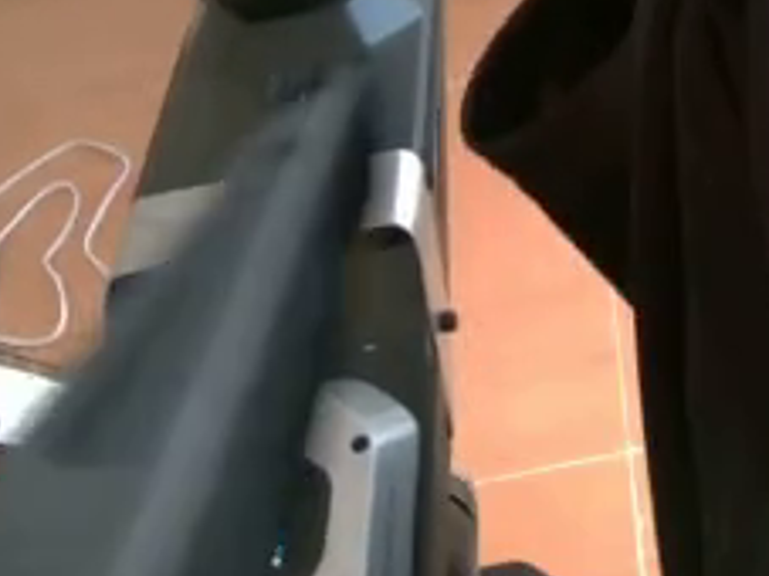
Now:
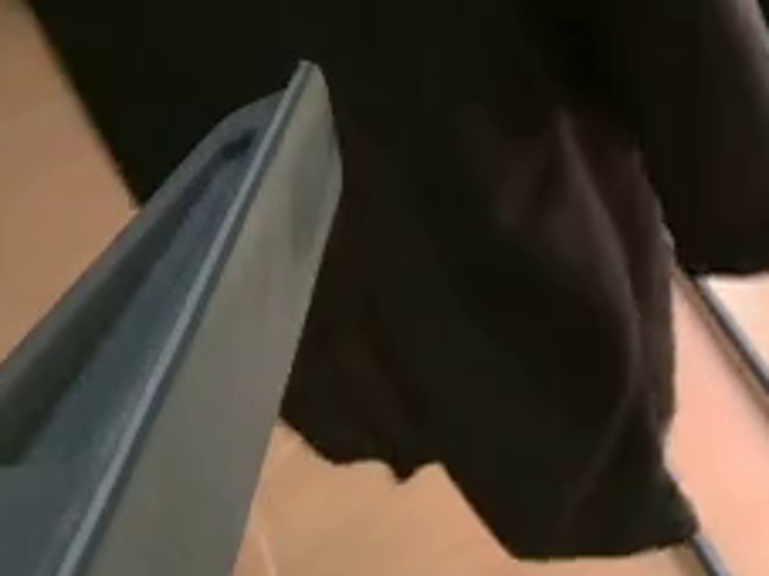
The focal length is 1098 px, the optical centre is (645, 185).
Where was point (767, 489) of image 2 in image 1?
out of view
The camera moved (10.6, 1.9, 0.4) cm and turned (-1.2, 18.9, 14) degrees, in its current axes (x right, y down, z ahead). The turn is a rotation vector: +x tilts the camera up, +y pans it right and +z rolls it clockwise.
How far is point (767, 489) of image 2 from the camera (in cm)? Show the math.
Same point in image 1: out of view, so can't triangulate
Estimated depth ≈ 121.1 cm
